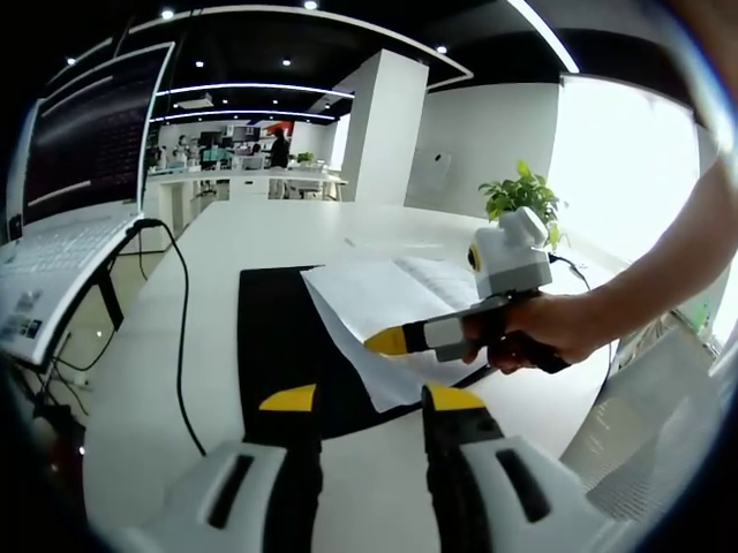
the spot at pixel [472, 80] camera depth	251.3 cm
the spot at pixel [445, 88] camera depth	306.4 cm
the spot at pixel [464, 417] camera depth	7.7 cm
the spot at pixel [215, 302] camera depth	29.3 cm
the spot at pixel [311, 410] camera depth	8.3 cm
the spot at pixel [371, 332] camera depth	29.8 cm
